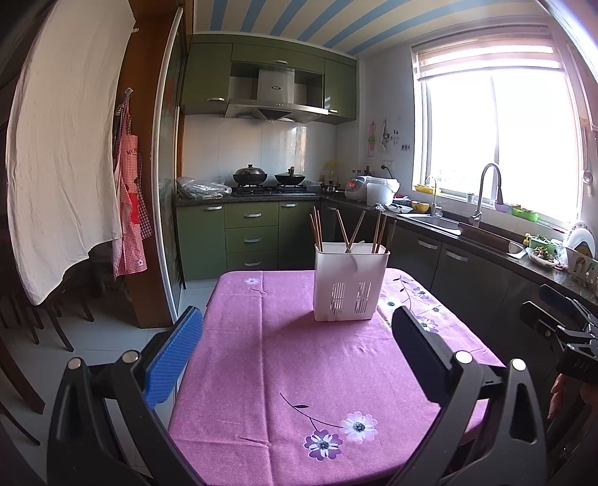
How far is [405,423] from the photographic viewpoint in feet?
0.737

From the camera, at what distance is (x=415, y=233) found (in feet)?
3.669

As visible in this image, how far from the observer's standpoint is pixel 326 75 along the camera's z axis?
187.8 centimetres

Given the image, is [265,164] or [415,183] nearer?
[415,183]

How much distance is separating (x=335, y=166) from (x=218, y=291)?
2.371 metres

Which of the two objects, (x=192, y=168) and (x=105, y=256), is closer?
(x=105, y=256)

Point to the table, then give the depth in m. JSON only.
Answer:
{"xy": [299, 374], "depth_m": 0.330}

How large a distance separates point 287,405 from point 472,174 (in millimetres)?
1822

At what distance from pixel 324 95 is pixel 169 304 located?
2.281 m

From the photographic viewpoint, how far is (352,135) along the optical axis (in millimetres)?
2273

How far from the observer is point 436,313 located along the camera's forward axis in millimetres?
485

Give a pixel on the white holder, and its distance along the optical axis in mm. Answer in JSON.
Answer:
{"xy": [350, 286], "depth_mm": 442}

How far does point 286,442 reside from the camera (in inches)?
8.29

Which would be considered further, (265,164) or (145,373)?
(265,164)

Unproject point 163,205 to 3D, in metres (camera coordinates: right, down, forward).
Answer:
(-0.895, -0.267, 1.348)

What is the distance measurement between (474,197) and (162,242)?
2.070 m

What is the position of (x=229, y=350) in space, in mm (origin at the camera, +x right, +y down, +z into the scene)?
(-122, 190, 372)

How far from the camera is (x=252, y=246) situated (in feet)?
6.585

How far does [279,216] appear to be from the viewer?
2.007 m
